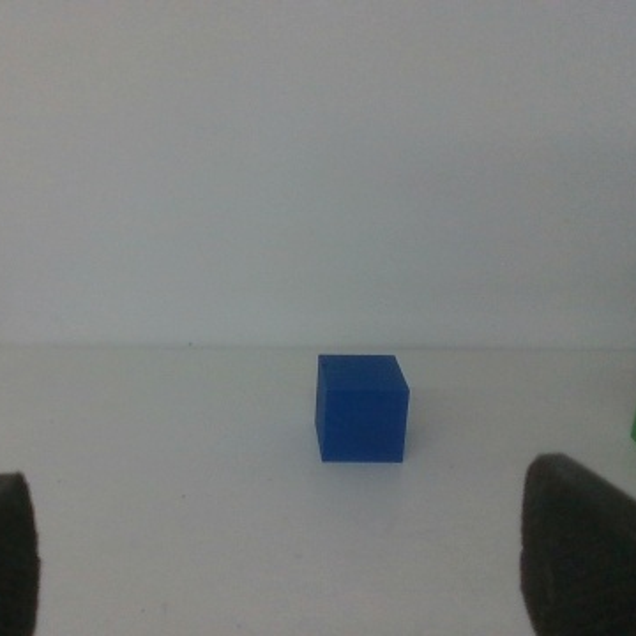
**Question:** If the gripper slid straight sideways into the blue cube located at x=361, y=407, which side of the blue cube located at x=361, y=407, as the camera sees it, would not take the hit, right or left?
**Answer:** right

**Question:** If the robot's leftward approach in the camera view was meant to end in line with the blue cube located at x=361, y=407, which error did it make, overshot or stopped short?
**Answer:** overshot

